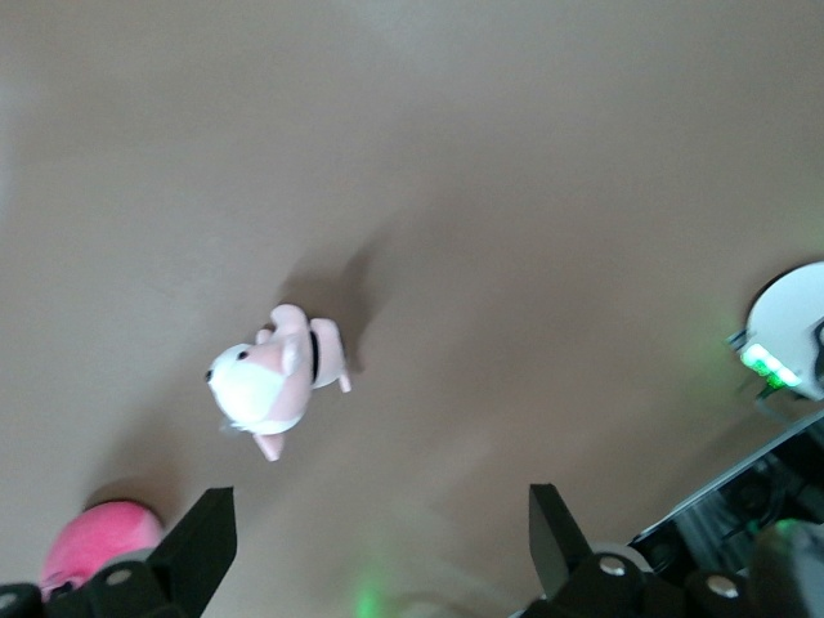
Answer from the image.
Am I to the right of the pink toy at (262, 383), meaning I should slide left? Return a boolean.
True

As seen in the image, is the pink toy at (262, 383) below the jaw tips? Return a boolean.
False.

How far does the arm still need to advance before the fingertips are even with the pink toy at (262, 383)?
The pink toy at (262, 383) is 370 mm ahead.

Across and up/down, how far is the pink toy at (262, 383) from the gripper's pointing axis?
Go 151 mm to the left and 61 mm down.

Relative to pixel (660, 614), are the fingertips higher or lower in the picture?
In the picture, the fingertips appear higher than pixel (660, 614).

